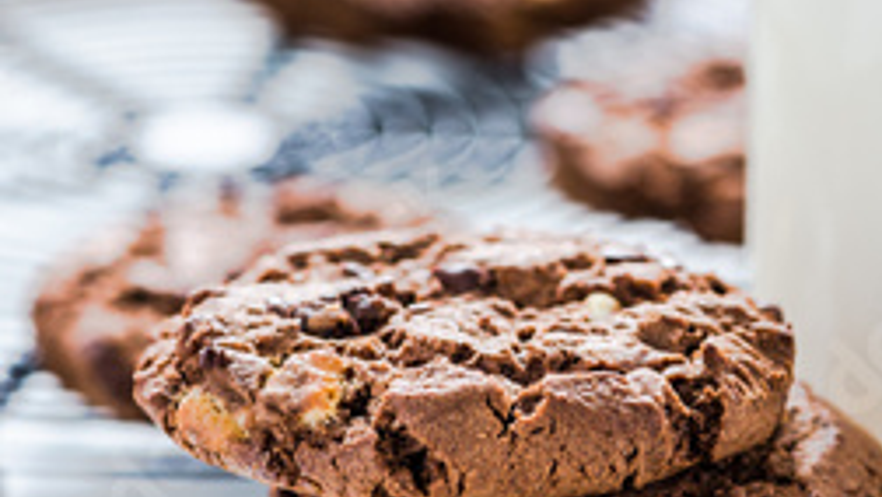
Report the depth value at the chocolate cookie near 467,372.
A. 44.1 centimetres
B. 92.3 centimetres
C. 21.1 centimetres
A
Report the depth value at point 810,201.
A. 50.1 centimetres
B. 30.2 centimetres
A
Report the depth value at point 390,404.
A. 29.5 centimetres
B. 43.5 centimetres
B
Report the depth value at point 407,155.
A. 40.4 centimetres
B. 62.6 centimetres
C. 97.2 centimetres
B
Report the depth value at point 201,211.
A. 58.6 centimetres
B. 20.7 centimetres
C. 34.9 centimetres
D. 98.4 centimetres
A
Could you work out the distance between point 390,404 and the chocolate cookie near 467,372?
1.1 centimetres
